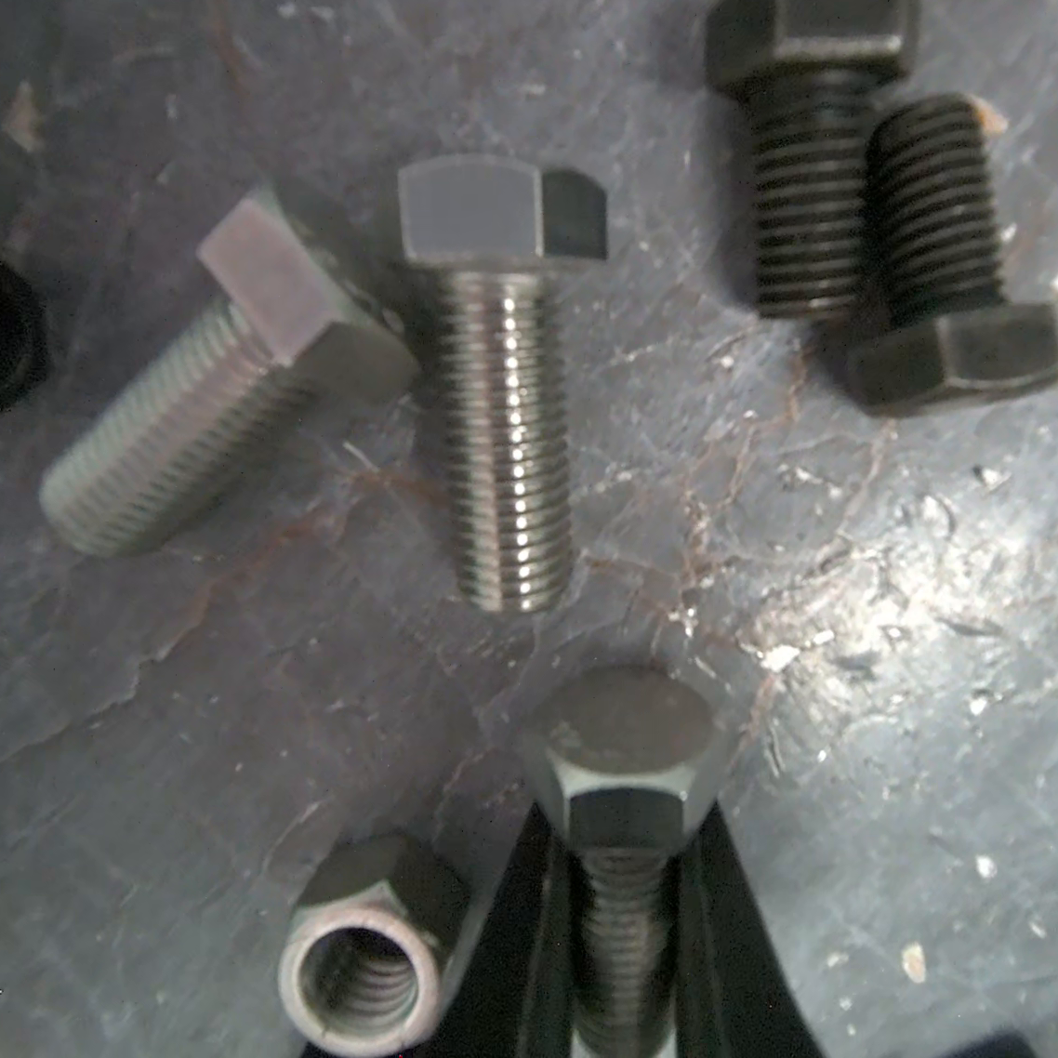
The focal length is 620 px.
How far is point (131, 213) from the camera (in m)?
0.085
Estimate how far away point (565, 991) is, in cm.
6.6
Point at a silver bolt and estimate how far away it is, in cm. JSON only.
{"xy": [297, 335], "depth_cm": 6.6}
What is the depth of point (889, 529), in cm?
9.2
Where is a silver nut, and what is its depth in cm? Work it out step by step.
Position in the image: (384, 905)
Opposite edges: (290, 927), (447, 965)
Span in pixels = sqrt((447 - 290)^2 + (965 - 927)^2) = 162 px
Real span ≈ 2.3 cm
Distance = focal length * real span / span in pixels = 620 * 2.3 / 162 = 8.8 cm
